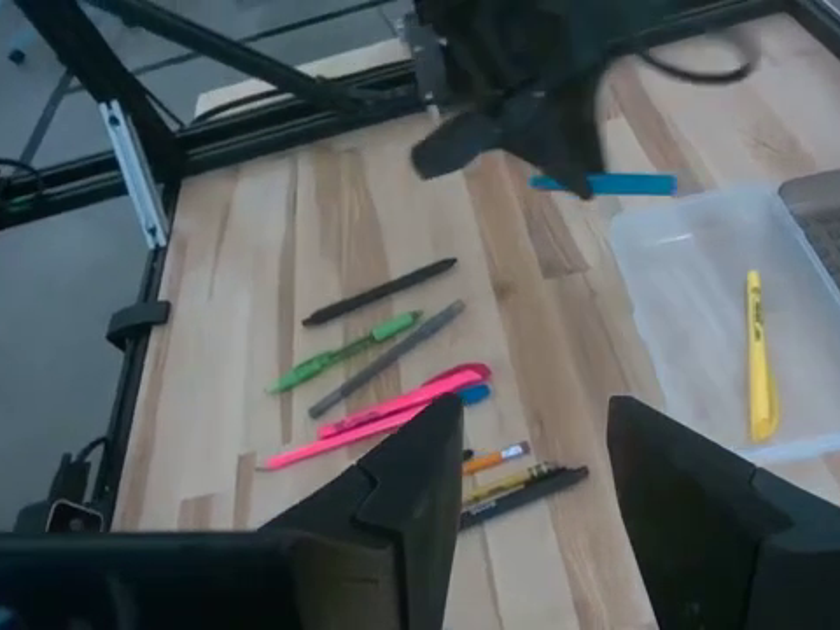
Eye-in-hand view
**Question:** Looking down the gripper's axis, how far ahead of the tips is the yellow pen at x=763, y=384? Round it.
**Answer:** around 10 inches

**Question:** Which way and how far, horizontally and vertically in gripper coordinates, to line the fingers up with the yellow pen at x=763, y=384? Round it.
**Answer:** right: 7 inches, down: 5 inches

